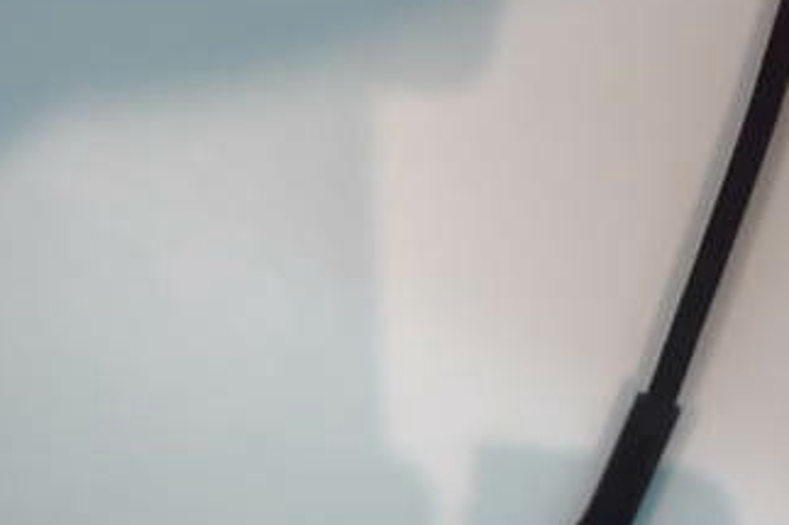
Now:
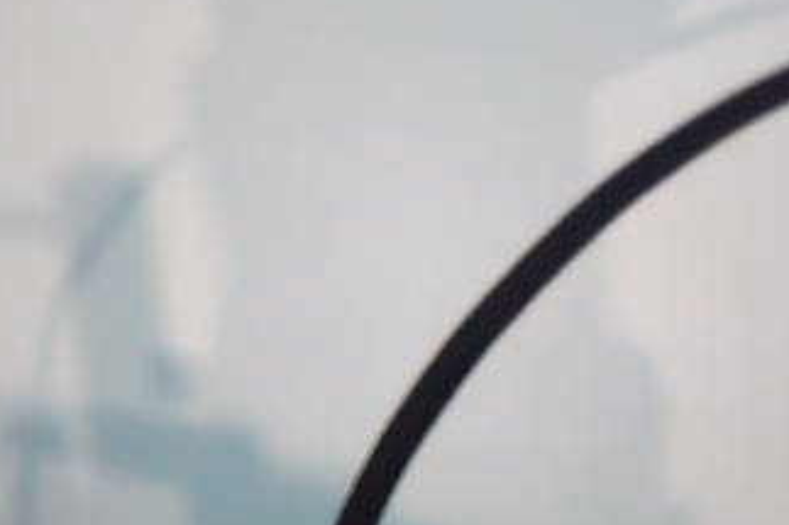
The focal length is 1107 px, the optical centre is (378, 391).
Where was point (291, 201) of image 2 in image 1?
out of view
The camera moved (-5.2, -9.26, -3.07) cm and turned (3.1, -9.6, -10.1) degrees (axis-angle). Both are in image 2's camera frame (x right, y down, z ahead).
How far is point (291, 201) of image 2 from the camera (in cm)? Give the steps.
Match in image 1: out of view, so can't triangulate
Depth ≈ 21.5 cm
